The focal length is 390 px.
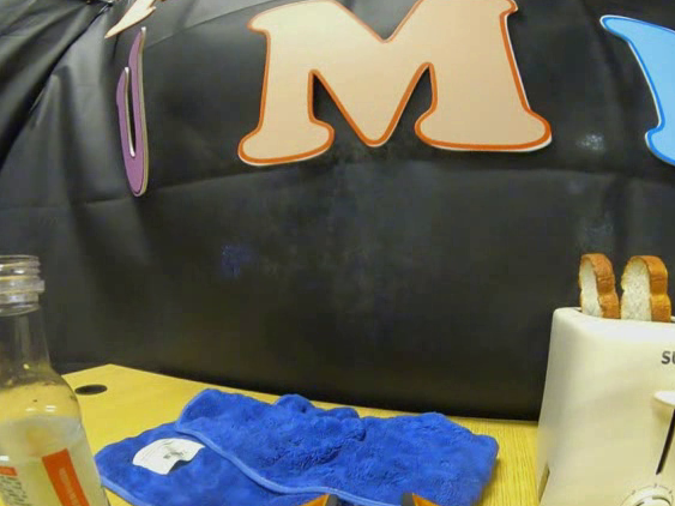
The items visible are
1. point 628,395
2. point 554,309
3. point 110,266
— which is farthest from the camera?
point 110,266

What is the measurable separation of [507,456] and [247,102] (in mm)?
595

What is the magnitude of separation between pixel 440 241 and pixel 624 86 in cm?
34.5

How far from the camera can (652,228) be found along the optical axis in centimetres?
32.7

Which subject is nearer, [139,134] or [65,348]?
[139,134]

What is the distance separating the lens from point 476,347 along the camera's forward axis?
0.41 metres

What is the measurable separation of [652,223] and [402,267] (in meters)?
0.31

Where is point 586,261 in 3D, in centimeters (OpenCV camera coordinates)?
(20.7, -0.2, 27.2)

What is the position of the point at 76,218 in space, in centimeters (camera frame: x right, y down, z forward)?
(-54.7, -11.6, 66.8)

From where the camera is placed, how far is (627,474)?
0.451ft

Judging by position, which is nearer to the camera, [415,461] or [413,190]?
[415,461]

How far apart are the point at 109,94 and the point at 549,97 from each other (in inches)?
31.47

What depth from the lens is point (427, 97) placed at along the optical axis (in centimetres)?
41.7

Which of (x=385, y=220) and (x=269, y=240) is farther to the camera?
(x=269, y=240)

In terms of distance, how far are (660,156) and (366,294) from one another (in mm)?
418

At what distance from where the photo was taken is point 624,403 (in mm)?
152

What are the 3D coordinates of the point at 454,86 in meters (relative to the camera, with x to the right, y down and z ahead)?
(0.131, -0.235, 0.407)

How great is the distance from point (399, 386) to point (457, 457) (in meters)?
0.21

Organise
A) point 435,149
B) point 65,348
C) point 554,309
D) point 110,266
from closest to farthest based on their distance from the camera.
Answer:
1. point 554,309
2. point 435,149
3. point 110,266
4. point 65,348

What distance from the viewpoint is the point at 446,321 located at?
42.1 centimetres

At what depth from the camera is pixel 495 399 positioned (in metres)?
0.41

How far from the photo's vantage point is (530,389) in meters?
0.39

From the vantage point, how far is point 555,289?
37.4cm
